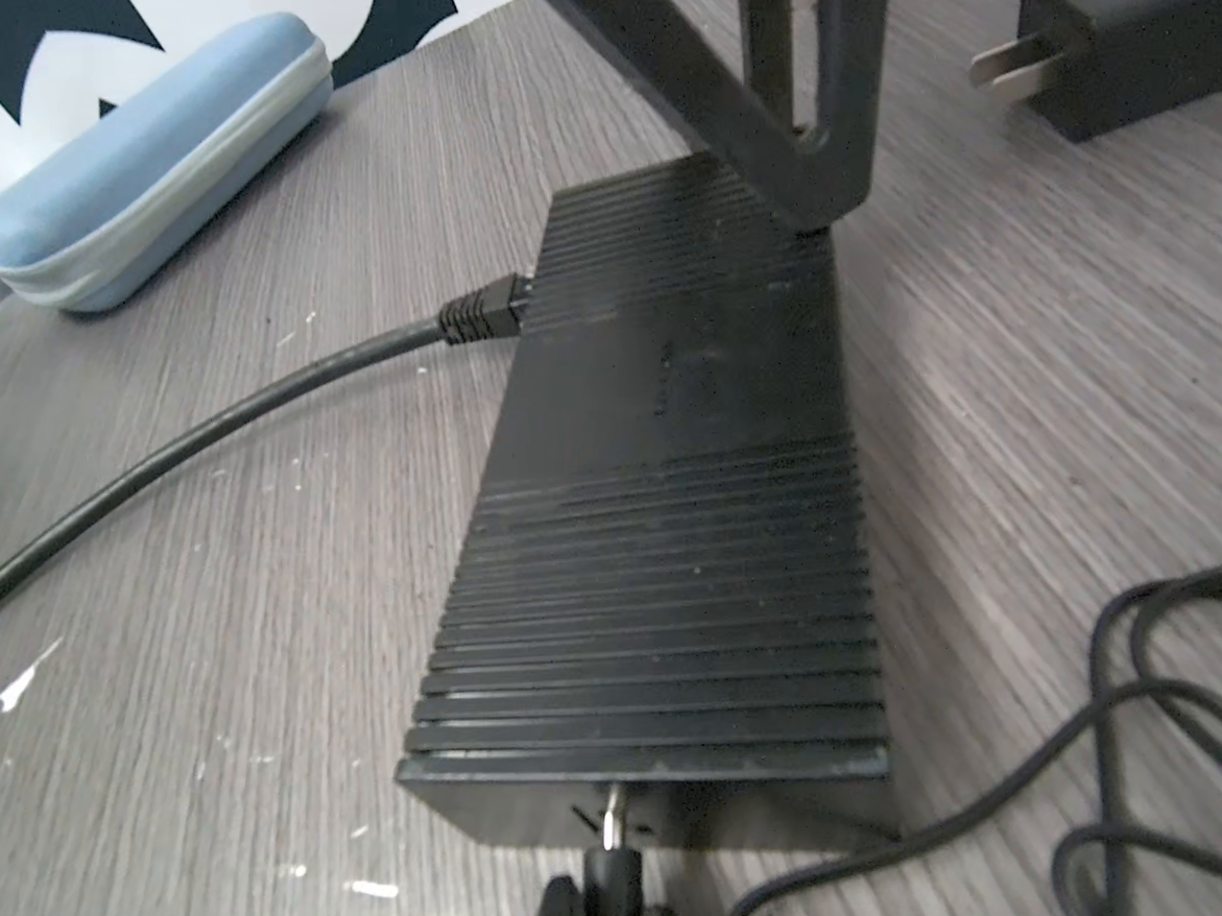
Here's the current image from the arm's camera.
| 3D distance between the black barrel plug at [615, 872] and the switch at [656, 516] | 4.7 centimetres |
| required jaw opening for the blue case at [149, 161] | 6.4 centimetres |
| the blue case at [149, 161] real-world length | 17.3 centimetres |
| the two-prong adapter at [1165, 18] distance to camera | 15.0 centimetres |
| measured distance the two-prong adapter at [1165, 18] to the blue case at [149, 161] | 35.1 centimetres |
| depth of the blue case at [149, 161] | 29.3 centimetres |
